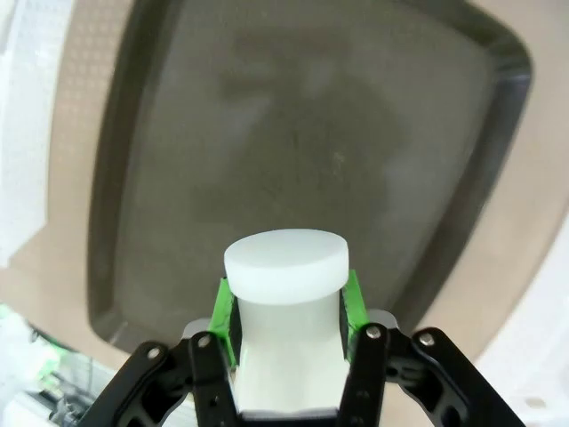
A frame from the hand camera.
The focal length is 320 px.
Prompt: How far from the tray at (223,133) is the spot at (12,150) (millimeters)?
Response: 233

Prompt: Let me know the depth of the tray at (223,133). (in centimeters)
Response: 22.6

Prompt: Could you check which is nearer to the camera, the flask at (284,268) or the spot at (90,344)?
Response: flask at (284,268)

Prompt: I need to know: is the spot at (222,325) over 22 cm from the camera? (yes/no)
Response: No.

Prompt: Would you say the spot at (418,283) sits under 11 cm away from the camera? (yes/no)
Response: No.

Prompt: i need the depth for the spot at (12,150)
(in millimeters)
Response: 239

